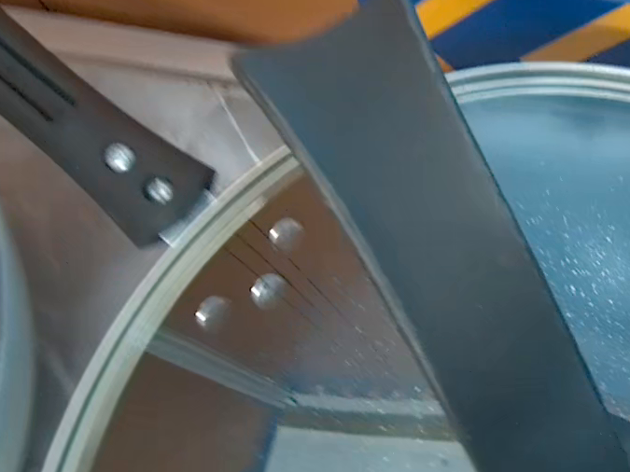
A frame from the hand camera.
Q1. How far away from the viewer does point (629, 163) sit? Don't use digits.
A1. two hundred thirty millimetres

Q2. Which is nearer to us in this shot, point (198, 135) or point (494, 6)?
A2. point (494, 6)

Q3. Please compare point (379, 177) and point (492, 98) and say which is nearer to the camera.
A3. point (379, 177)

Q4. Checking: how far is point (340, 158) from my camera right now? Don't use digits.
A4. one hundred thirty-five millimetres

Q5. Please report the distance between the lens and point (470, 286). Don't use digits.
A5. one hundred twenty-five millimetres

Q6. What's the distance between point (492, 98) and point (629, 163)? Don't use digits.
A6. sixty-one millimetres

